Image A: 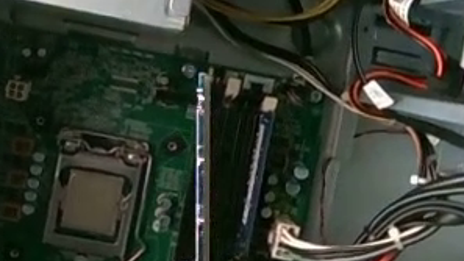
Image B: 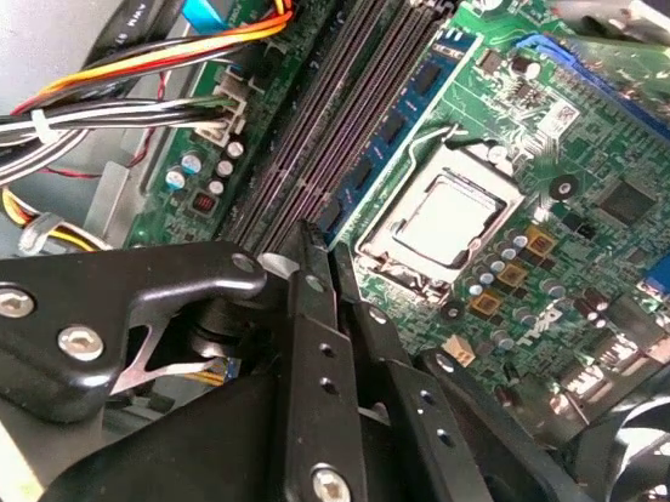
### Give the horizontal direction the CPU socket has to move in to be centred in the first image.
right

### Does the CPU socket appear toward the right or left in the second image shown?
right

